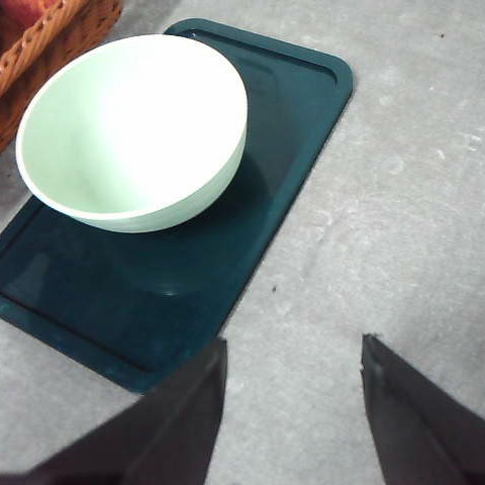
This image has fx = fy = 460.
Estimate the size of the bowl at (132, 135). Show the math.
True size: about 13.3 cm
Edge pixels: (17, 133), (245, 133)
Size in the image = 245 - 17 = 228 px
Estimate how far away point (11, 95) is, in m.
0.320
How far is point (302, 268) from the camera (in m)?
0.281
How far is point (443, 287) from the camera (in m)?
0.268
